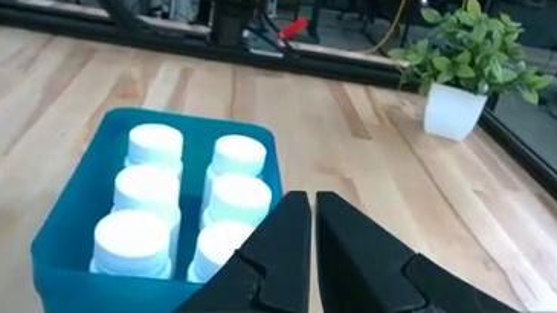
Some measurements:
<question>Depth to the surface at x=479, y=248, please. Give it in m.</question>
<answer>0.418 m</answer>
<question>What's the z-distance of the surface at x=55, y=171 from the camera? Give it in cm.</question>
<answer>39.7 cm</answer>
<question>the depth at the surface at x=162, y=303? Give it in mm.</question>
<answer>218 mm</answer>
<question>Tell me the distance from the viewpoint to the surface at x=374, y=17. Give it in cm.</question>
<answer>379.5 cm</answer>
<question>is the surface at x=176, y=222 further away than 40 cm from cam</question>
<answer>no</answer>
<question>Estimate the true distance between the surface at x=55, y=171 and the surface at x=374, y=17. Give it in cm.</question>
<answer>368.4 cm</answer>
